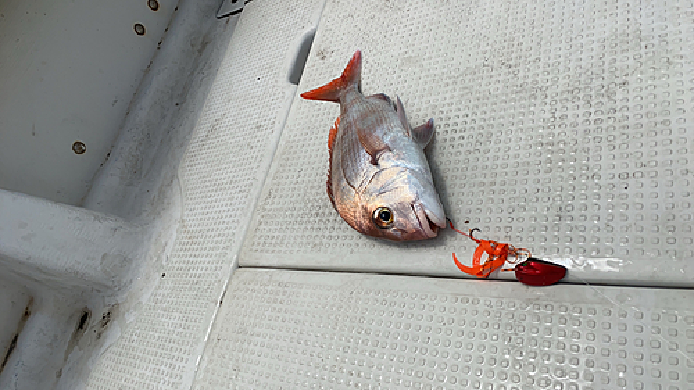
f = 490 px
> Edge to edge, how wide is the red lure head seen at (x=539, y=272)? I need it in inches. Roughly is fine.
1 inch
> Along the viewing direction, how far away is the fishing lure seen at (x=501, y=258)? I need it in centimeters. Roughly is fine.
52 centimeters
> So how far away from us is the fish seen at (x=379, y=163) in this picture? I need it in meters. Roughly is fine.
0.57 meters
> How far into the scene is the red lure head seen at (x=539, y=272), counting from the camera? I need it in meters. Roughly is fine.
0.50 meters
